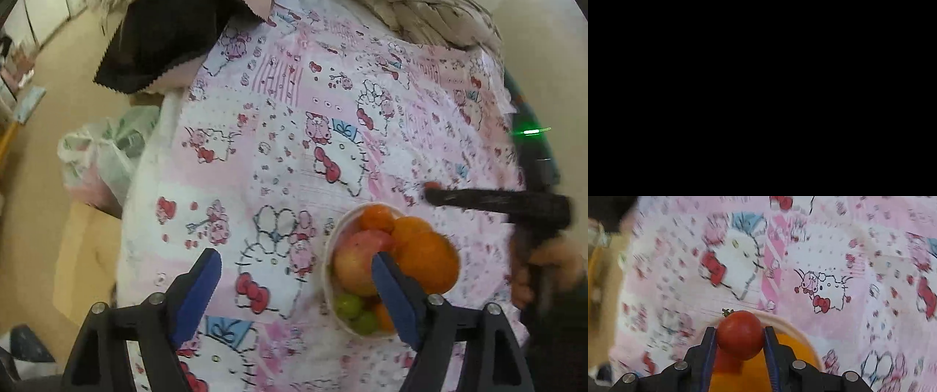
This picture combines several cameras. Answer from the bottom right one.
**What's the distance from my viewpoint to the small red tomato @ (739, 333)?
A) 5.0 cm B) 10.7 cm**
B

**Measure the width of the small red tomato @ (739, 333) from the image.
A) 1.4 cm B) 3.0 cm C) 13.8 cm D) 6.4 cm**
B

